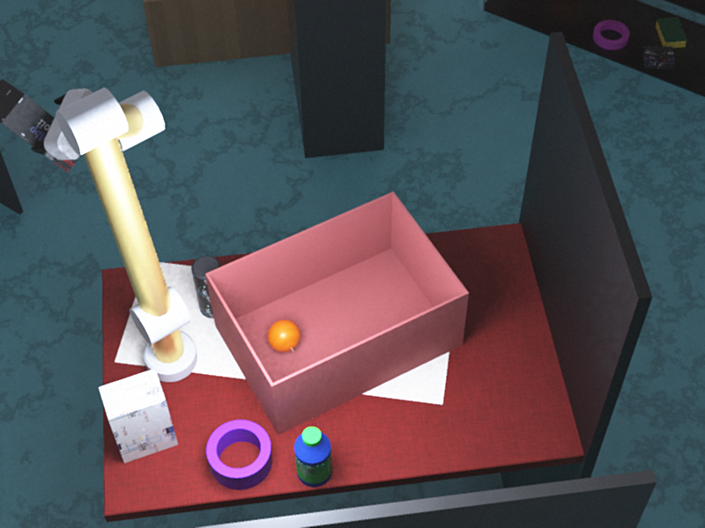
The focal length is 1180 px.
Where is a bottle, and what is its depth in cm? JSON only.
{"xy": [313, 458], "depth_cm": 193.8}
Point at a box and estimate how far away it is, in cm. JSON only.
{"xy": [138, 415], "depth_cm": 194.4}
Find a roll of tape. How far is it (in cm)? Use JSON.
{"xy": [233, 436], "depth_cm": 204.8}
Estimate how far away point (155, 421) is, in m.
1.976
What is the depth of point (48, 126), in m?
2.039
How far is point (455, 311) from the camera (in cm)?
206.8
